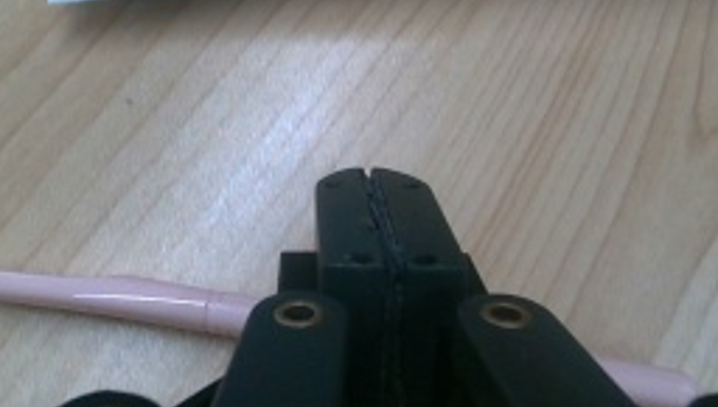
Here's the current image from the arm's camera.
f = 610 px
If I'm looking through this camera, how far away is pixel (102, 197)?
about 11.8 centimetres
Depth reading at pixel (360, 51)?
about 13.6 centimetres
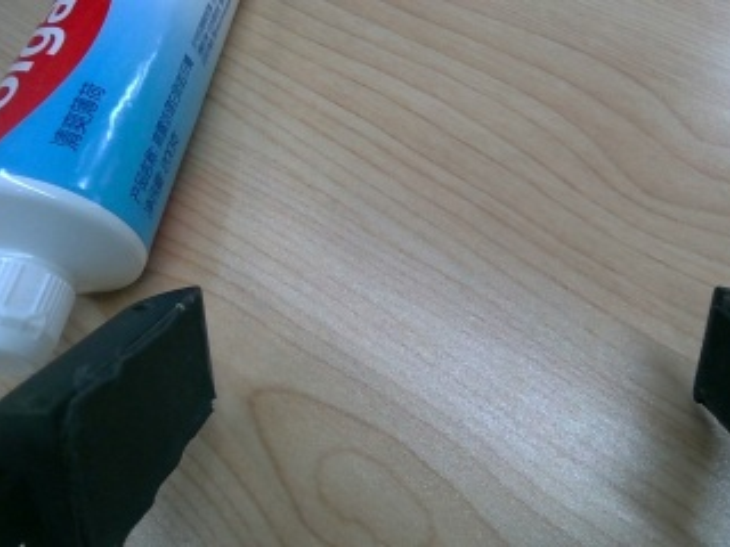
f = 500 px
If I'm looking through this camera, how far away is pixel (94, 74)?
about 10.7 centimetres
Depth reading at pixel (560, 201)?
about 12.0 centimetres
